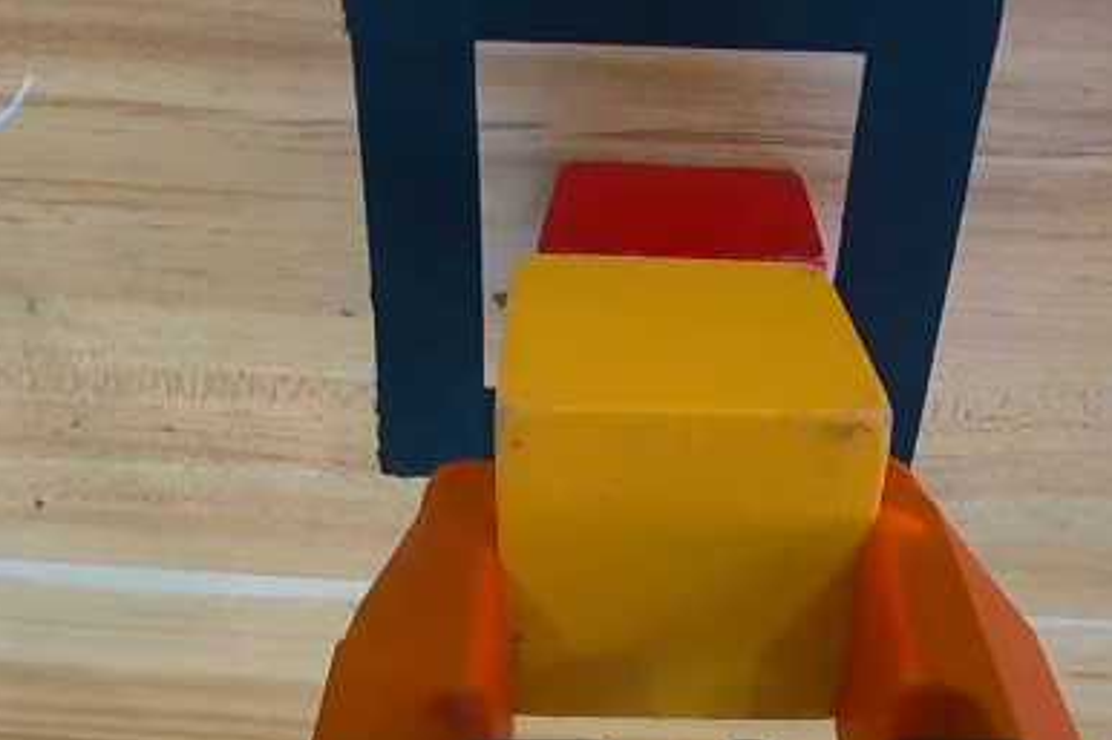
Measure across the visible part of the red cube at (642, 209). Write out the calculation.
Physical size ≈ 4.1 cm
Opposite edges: (547, 205), (815, 218)
Size in the image = √((815 - 547)² + (218 - 205)²) = 268 px
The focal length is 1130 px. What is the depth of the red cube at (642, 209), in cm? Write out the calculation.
Depth = focal length × physical size / size in the image = 1130 × 4.1 / 268 = 17.3 cm
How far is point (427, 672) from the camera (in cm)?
10.3
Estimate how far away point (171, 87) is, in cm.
18.5
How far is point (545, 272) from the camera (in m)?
0.14
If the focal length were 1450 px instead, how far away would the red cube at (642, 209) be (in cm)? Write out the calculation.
Depth = focal length × physical size / size in the image = 1450 × 4.1 / 268 = 22.2 cm
